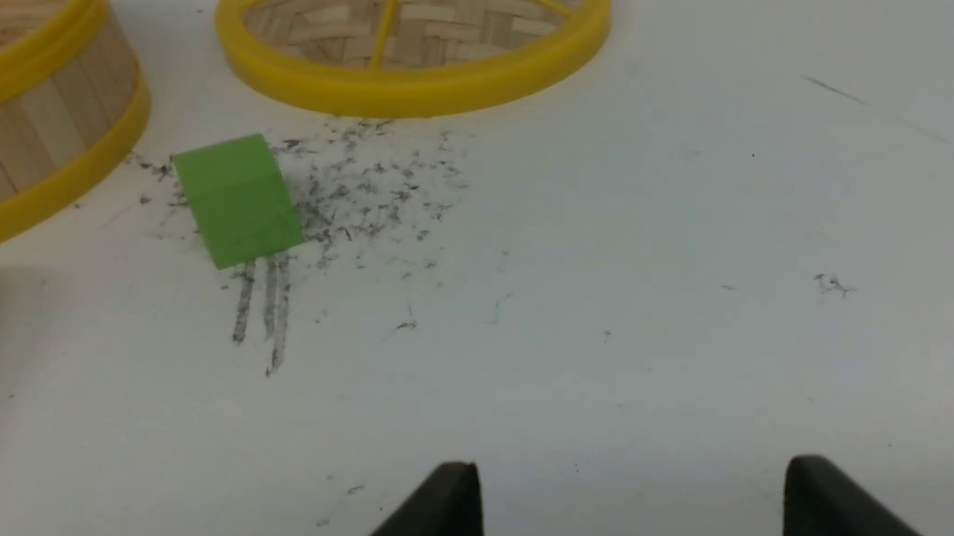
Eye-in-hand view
Does the green cube at (x=237, y=200) measure wider than 20 mm across? Answer: Yes.
What is the Euclidean distance between the green cube at (x=237, y=200) and the flat woven lid at (x=415, y=28)? Answer: Roughly 154 mm.
Is the flat woven lid at (x=415, y=28) farther from the camera than the green cube at (x=237, y=200), or is it the other way around? Answer: The flat woven lid.
